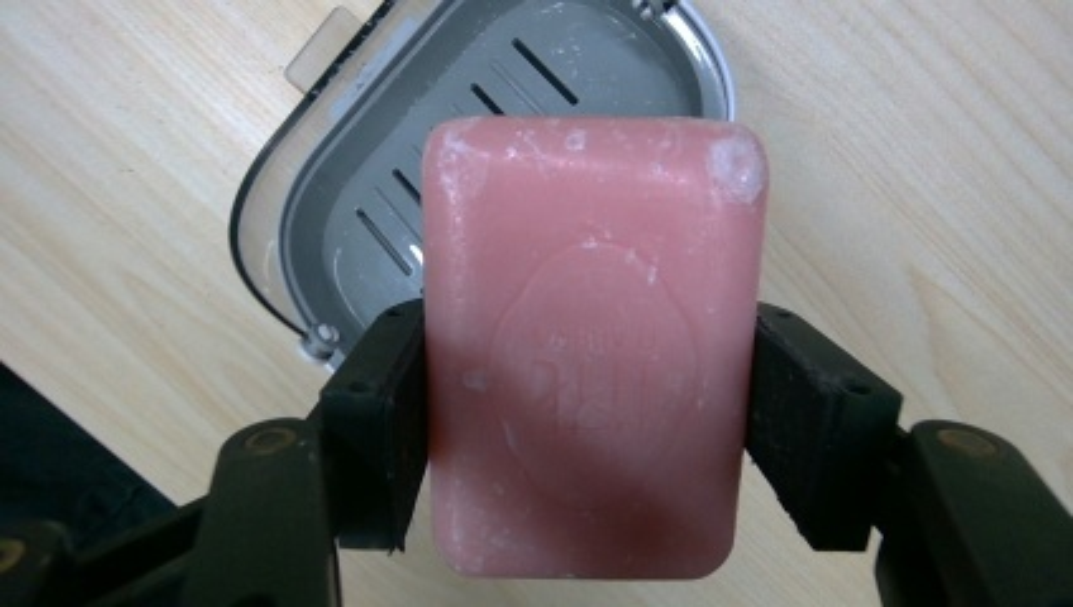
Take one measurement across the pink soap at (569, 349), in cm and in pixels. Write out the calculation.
Real size ≈ 4.9 cm
Opposite edges: (428, 349), (750, 349)
Apparent size = 750 − 428 = 322 px
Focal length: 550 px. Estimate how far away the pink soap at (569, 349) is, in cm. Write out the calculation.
Distance from the camera = focal length × real size ÷ apparent size = 550 × 4.9 ÷ 322 = 8.4 cm
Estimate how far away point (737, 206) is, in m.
0.08
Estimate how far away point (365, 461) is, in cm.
7.1
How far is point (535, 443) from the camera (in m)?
0.09
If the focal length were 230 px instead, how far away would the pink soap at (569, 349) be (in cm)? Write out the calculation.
Distance from the camera = focal length × real size ÷ apparent size = 230 × 4.9 ÷ 322 = 3.5 cm
